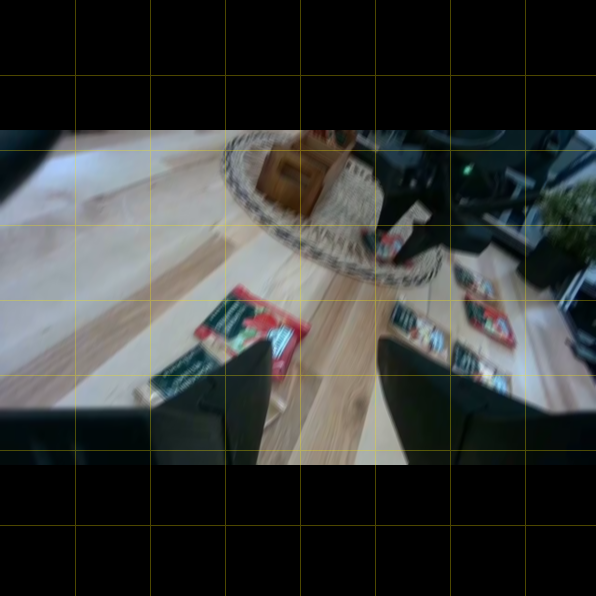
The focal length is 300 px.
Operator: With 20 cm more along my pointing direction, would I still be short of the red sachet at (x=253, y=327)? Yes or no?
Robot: No.
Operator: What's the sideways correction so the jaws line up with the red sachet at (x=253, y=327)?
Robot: Left by 4.9 cm.
